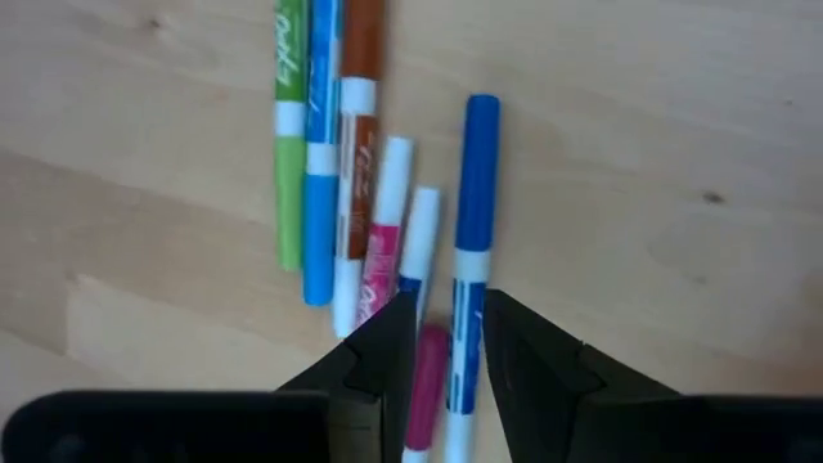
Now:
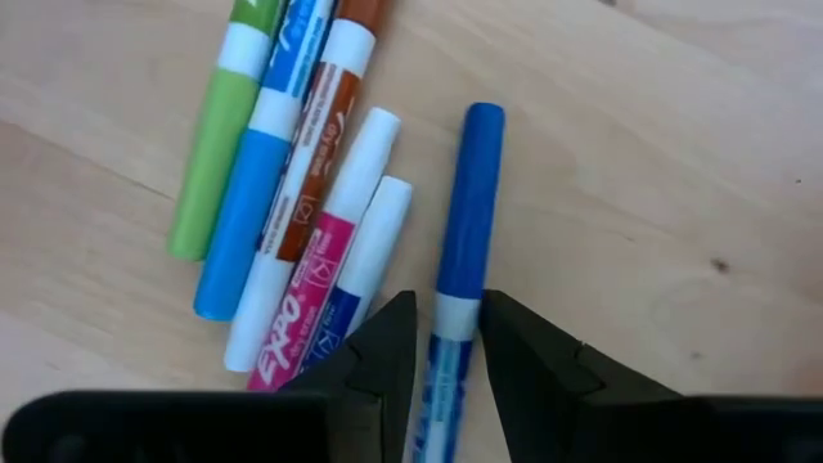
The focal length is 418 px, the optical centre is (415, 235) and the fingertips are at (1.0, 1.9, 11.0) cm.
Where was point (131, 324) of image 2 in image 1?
[271, 313]
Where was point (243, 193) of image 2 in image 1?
[315, 219]
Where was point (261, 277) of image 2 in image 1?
[342, 273]
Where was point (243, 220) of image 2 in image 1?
[320, 237]
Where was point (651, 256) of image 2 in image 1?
[647, 201]
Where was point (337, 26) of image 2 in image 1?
[344, 84]
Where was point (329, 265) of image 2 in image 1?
[388, 260]
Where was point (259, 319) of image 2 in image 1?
[349, 303]
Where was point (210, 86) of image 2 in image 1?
[275, 150]
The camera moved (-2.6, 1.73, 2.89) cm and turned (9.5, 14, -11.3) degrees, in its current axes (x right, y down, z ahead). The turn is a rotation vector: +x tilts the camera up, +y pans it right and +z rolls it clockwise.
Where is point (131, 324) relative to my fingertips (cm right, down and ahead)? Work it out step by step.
In image 1: (271, 313)
Lens distortion: small
With the camera's turn undone = (271, 313) rotated by (-9.5, -14, 11.3) degrees = (111, 356)
Disparity in y = 356 - 324 = 32 px
Pixels from centre = 356 - 235 = 121 px
Depth = (focal length * move down - pixels from centre * move ahead) / disparity = (418 * 1.73 - 121 * 2.89) / 32 = (723.14 - 349.69) / 32 = 373.45 / 32 = 11.7 cm
Right of the camera = (x - centre x) * depth / focal length = (131 - 415) * 11.7 / 418 = -7.9 cm
Down from the camera = (y - centre y) * depth / focal length = (324 - 235) * 11.7 / 418 = 2.5 cm
Offset = (right, down, depth) - fingertips = (-7.9, 2.5, 11.7) - (1.0, 1.9, 11.0) = (-8.9, 0.6, 0.7) cm
Between the fingers? no
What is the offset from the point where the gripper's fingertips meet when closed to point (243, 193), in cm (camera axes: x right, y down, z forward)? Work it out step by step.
In image 1: (315, 219)
Lens distortion: small
With the camera's turn undone = (315, 219) rotated by (-9.5, -14, 11.3) degrees = (196, 258)
Disparity in y = 258 - 193 = 65 px
Pixels from centre = 258 - 235 = 23 px
Depth = (focal length * move down - pixels from centre * move ahead) / disparity = (418 * 1.73 - 23 * 2.89) / 65 = (723.14 - 66.47) / 65 = 656.67 / 65 = 10.1 cm
Right of the camera = (x - centre x) * depth / focal length = (243 - 415) * 10.1 / 418 = -4.2 cm
Down from the camera = (y - centre y) * depth / focal length = (193 - 235) * 10.1 / 418 = -1.0 cm
Offset = (right, down, depth) - fingertips = (-4.2, -1.0, 10.1) - (1.0, 1.9, 11.0) = (-5.2, -2.9, -0.9) cm
Between the fingers? no
